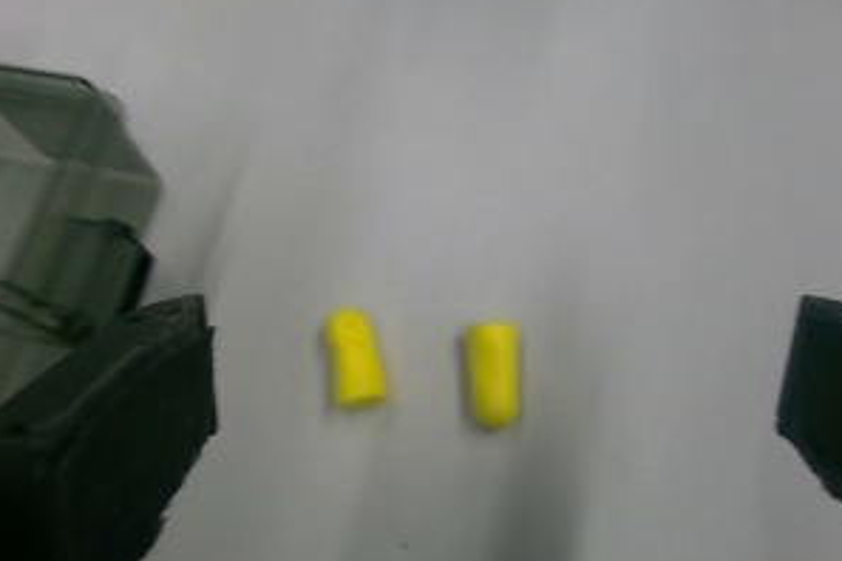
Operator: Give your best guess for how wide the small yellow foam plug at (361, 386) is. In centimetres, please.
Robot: 1.1 centimetres
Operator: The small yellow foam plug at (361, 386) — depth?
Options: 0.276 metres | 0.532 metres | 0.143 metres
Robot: 0.143 metres
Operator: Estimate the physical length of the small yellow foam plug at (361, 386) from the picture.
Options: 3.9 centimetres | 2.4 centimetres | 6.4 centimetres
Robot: 2.4 centimetres
